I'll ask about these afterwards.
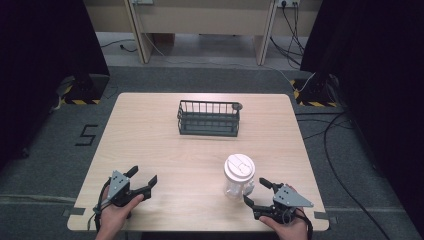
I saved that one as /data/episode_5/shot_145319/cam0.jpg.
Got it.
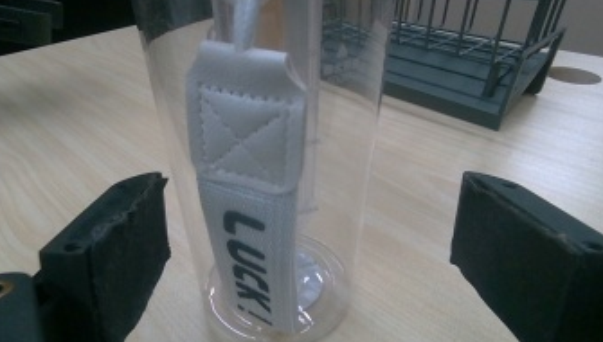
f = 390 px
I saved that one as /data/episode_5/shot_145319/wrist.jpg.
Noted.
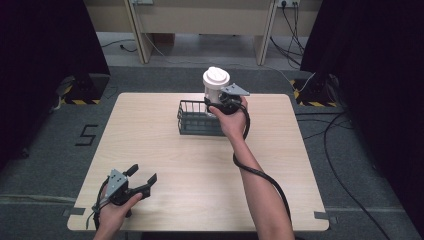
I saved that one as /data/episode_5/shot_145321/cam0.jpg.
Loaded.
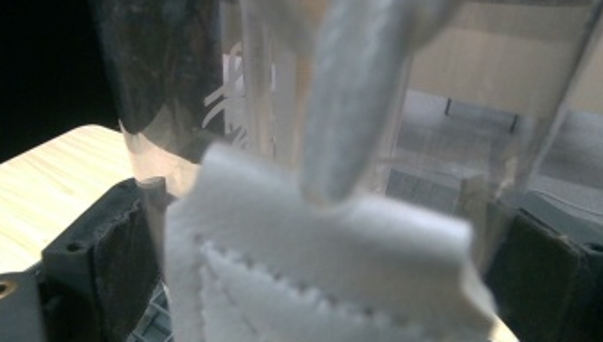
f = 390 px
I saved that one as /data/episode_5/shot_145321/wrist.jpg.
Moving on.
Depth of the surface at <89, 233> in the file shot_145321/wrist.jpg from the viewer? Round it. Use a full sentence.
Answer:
The depth at the surface at <89, 233> in the file shot_145321/wrist.jpg is 3 in.
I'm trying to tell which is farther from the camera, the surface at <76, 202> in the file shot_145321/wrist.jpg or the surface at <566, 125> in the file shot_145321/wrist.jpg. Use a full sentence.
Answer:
Looking at the surface at <76, 202> in the file shot_145321/wrist.jpg and the surface at <566, 125> in the file shot_145321/wrist.jpg, the one further back is the surface at <566, 125> in the file shot_145321/wrist.jpg.
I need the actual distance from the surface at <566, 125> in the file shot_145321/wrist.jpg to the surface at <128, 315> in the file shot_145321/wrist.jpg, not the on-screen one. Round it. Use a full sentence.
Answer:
Between the surface at <566, 125> in the file shot_145321/wrist.jpg and the surface at <128, 315> in the file shot_145321/wrist.jpg, the distance is 88 in.
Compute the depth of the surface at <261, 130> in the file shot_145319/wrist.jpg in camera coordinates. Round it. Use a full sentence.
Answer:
The depth at the surface at <261, 130> in the file shot_145319/wrist.jpg is 3 in.
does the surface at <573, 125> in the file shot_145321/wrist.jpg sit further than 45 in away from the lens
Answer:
yes
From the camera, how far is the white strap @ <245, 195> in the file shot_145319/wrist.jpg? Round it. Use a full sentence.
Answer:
Relative to the camera, the white strap @ <245, 195> in the file shot_145319/wrist.jpg sits at a depth of 4 in.
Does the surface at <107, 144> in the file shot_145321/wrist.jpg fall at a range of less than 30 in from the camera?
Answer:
yes
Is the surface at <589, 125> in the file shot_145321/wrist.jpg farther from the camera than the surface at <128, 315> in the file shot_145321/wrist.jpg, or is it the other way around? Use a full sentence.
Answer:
In terms of distance to the camera, between the surface at <589, 125> in the file shot_145321/wrist.jpg and the surface at <128, 315> in the file shot_145321/wrist.jpg the larger belongs to the surface at <589, 125> in the file shot_145321/wrist.jpg.
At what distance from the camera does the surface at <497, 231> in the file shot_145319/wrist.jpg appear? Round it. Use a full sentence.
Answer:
Looking through the camera, the surface at <497, 231> in the file shot_145319/wrist.jpg is about 3 in away.
